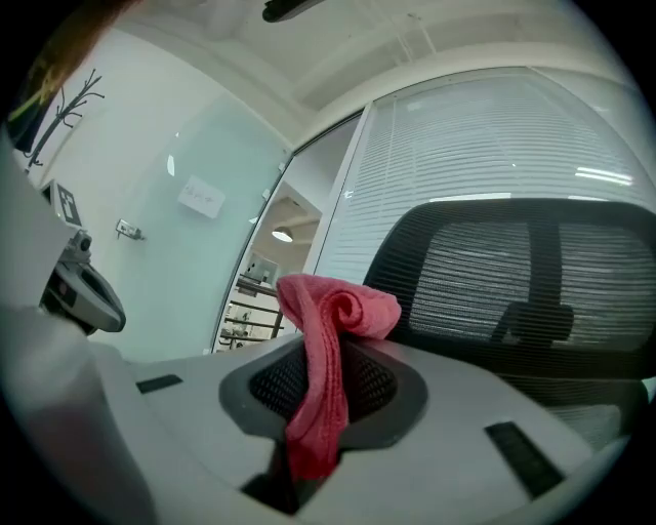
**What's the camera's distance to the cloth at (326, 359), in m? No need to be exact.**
0.09 m.

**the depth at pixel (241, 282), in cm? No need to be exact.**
140 cm.

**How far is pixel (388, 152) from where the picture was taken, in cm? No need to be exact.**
51 cm.

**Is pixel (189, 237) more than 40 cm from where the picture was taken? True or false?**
True.

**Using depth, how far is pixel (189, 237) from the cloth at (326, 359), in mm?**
1192 mm.

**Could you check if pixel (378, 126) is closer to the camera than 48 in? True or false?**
True.

